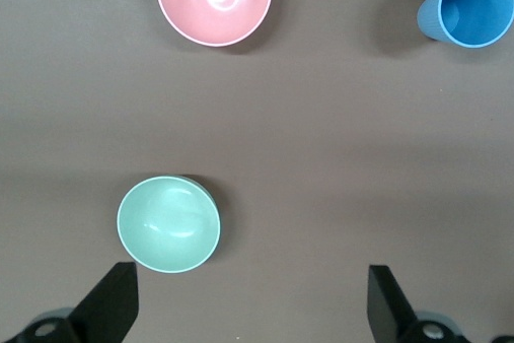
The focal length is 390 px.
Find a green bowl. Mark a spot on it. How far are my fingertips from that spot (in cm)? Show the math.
Where the fingertips would meet: at (256, 273), depth ≈ 16.4 cm
Green bowl: at (168, 215), depth ≈ 55.8 cm
Ahead = object depth - fingertip depth = 55.8 - 16.4 = 39.4 cm
Right of the fingertips ≈ -15.1 cm
Down from the fingertips ≈ 6.2 cm
Total distance = √(ahead² + right² + down²) = √(39.4² + (-15.1)² + 6.2²) = 42.6 cm
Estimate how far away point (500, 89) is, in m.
0.53
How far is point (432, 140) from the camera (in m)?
0.54
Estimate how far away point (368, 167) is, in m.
0.55
